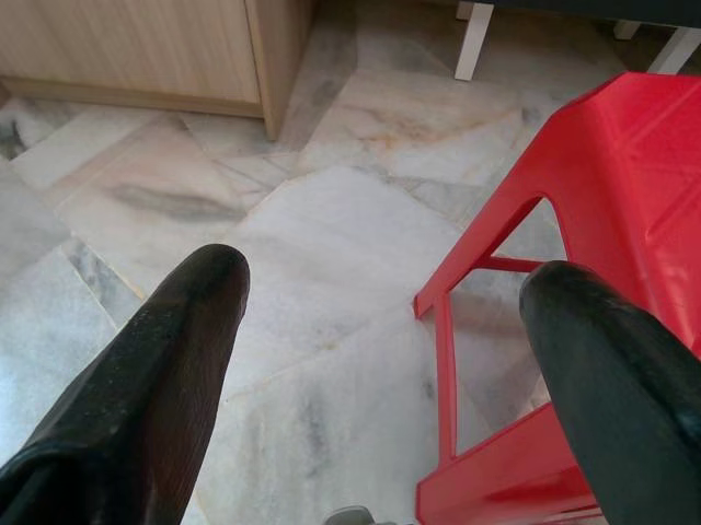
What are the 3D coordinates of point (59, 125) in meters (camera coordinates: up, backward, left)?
(0.274, -0.865, 0.585)

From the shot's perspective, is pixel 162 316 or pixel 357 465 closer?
pixel 162 316

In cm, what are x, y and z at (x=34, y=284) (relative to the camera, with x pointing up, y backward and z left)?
(-3.5, -69.1, 50.7)

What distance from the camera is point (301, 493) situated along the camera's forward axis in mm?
566

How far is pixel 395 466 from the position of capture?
0.587 metres

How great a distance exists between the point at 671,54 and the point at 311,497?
3.359 ft

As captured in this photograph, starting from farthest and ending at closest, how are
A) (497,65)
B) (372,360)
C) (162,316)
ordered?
(497,65)
(372,360)
(162,316)

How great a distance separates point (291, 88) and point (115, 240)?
18.15 inches

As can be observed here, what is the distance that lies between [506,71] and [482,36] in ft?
0.495

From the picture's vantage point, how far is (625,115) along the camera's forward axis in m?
0.288

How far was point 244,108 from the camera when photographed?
81.5cm

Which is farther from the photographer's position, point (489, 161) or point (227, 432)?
point (489, 161)

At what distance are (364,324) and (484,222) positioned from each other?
29.0cm

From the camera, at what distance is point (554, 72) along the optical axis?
100.9 cm

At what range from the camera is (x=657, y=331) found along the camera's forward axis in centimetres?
6.8

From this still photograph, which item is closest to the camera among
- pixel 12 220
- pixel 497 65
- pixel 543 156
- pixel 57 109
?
pixel 543 156

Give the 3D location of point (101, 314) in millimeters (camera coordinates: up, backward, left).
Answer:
(-79, -671, 389)

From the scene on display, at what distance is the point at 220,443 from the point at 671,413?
0.618 metres

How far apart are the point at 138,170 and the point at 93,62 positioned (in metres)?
0.190

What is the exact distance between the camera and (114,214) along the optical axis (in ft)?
2.509

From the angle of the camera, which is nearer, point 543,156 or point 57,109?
point 543,156

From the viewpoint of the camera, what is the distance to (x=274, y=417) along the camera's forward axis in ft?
2.002

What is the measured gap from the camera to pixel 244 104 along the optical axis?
2.611 ft
